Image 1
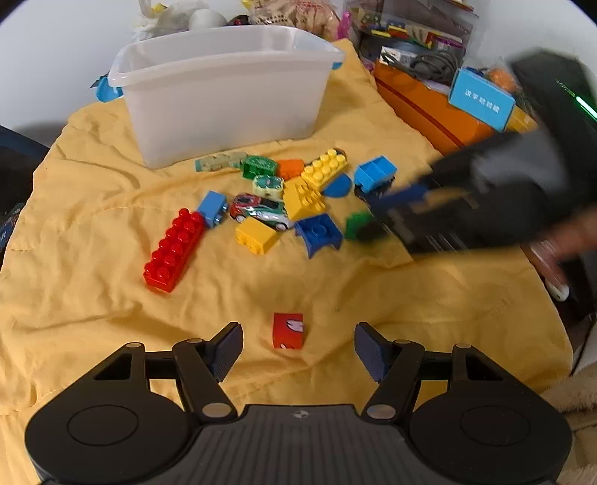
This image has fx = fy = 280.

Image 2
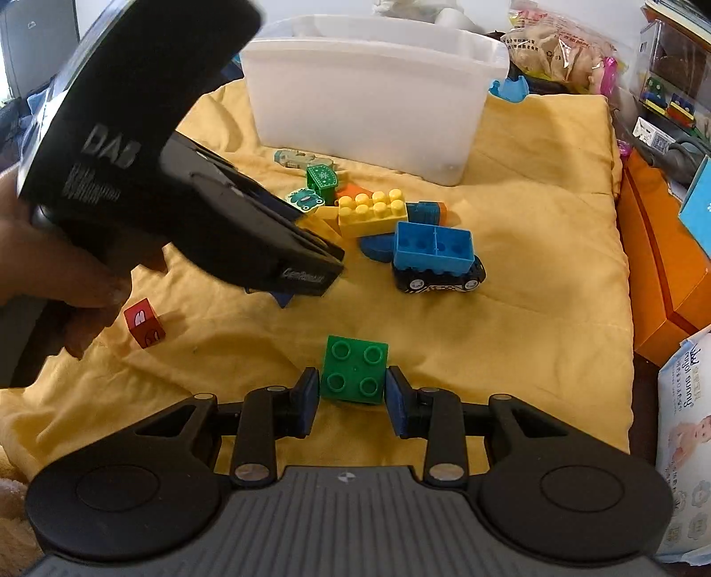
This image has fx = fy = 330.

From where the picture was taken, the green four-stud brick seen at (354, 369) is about 13.9 centimeters away.
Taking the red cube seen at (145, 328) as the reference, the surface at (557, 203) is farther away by 11.2 centimeters.
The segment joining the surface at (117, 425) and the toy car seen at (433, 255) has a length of 21.0 centimeters.
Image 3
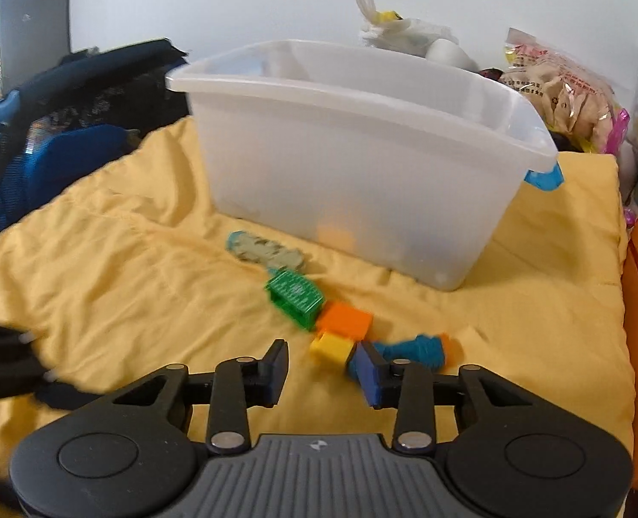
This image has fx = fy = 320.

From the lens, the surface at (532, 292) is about 22.9 centimeters away.
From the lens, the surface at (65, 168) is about 49.2 centimeters away.
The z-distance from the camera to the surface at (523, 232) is 28.2 centimeters.
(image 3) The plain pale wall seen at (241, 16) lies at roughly 70.8 centimeters from the camera.
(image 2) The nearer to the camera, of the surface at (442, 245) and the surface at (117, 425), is the surface at (117, 425).
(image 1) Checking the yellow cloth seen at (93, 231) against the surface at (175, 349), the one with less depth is the surface at (175, 349).
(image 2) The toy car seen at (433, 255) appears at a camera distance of 19.1 centimeters.
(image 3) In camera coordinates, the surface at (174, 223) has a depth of 26.5 centimeters.
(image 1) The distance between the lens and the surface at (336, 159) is 27.6 centimeters.
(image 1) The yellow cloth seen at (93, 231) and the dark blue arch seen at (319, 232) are 22.4 centimeters apart.
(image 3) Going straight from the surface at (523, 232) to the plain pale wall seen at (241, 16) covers 91.3 centimeters.
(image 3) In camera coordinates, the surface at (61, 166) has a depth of 48.1 centimeters.
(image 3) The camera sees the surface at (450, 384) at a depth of 8.5 centimeters.
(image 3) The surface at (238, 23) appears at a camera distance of 73.0 centimeters.
